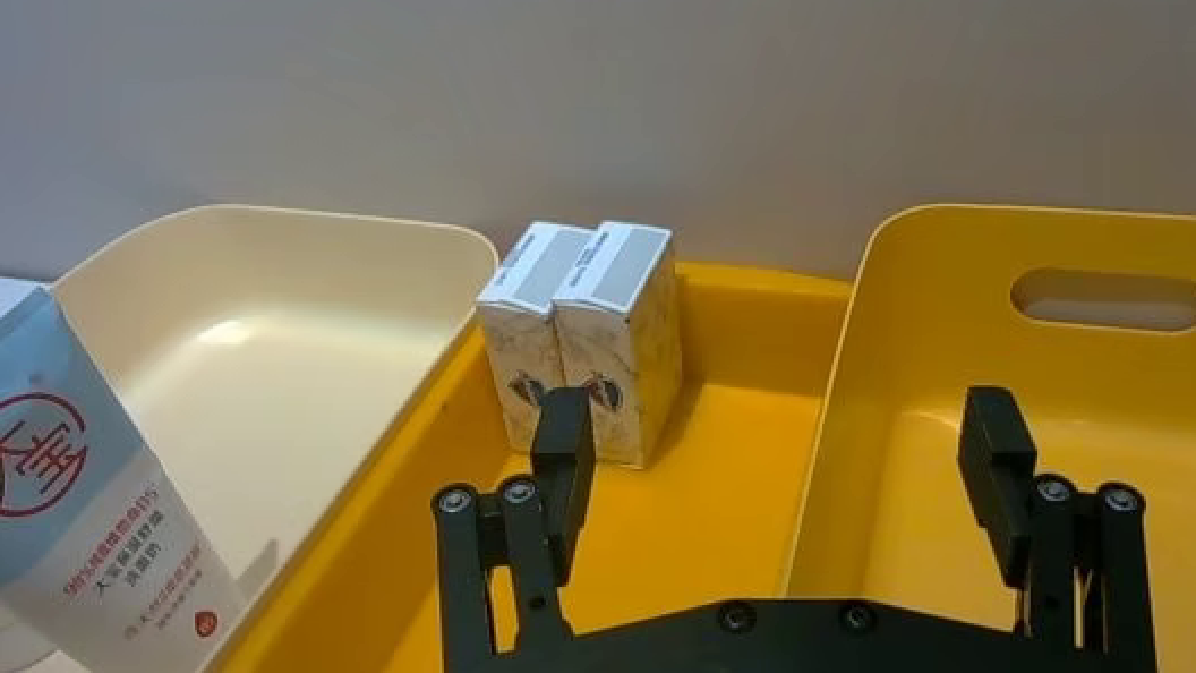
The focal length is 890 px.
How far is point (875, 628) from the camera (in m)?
0.117
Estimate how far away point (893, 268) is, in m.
0.386
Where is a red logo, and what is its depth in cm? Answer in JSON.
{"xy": [37, 424], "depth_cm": 27.9}
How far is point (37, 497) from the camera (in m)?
0.278
